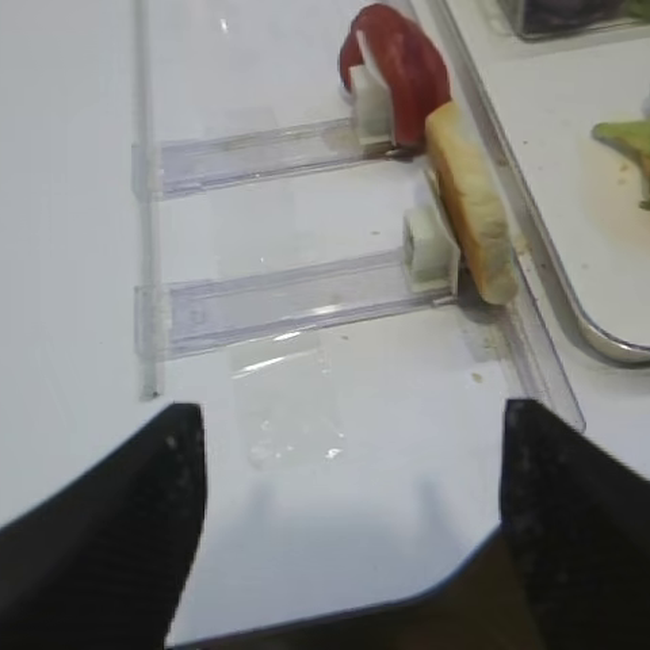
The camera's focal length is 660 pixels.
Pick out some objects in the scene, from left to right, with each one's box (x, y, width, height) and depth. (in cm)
- red tomato: [339, 3, 112, 145]; 33.7 cm
- white plastic slider: [349, 31, 46, 117]; 35.2 cm
- white plastic slider: [404, 172, 58, 123]; 29.6 cm
- yellow bread slice: [425, 102, 92, 203]; 25.1 cm

